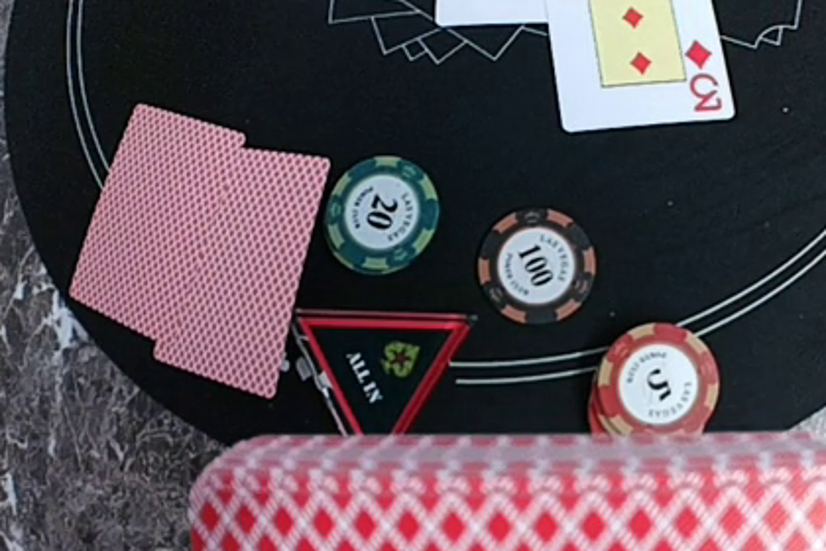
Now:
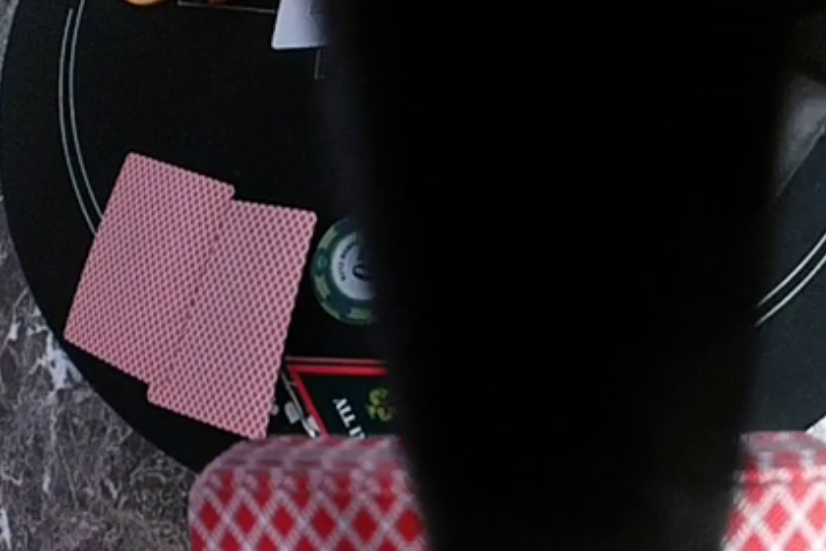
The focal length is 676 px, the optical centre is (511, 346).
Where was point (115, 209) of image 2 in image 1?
[122, 162]
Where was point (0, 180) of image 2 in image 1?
[7, 137]
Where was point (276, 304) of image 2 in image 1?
[287, 254]
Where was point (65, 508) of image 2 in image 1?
[71, 472]
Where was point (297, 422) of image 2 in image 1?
[309, 378]
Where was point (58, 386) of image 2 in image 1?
[63, 346]
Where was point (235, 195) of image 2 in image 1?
[245, 143]
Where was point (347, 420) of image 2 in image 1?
[360, 375]
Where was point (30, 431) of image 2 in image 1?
[35, 393]
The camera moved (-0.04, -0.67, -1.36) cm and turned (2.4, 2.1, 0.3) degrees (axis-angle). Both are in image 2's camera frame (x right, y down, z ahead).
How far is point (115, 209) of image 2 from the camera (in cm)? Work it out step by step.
Same point in image 1: (122, 162)
Lens distortion: too large to triangulate
Depth ≈ 25.6 cm
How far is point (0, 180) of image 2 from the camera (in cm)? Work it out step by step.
Same point in image 1: (7, 137)
Lens distortion: too large to triangulate
Depth ≈ 26.2 cm
